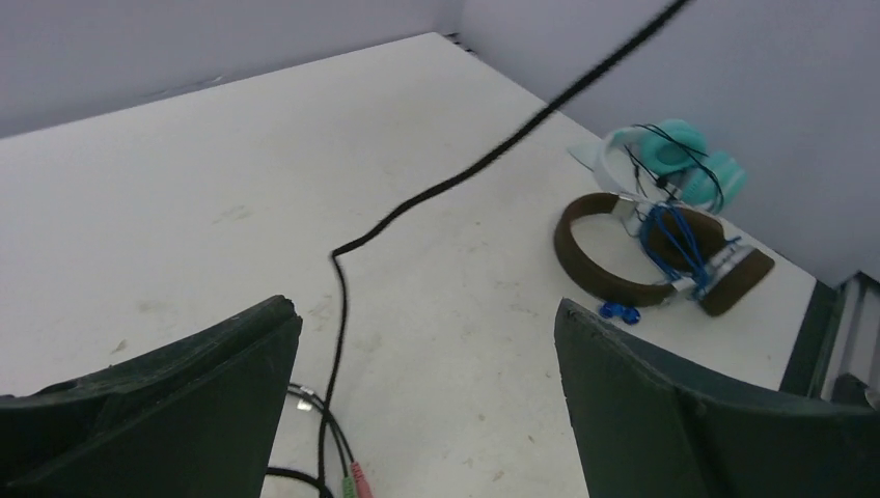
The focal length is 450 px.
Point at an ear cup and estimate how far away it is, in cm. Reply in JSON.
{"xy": [738, 282], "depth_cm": 45.4}
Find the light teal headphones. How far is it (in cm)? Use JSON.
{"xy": [707, 175], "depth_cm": 56.3}
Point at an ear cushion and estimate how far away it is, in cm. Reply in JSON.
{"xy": [707, 228], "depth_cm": 47.8}
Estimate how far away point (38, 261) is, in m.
0.36
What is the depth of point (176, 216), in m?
0.42
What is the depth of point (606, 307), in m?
0.45
